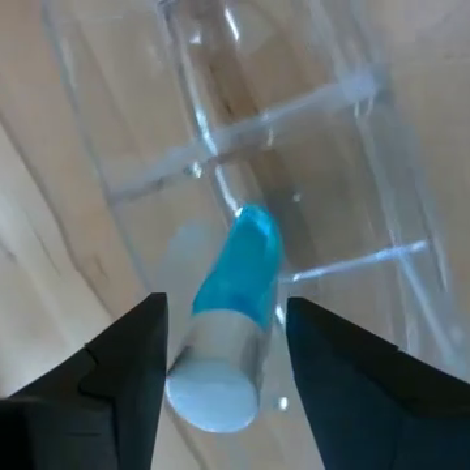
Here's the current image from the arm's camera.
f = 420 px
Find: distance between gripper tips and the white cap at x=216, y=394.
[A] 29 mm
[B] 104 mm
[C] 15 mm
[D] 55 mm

A

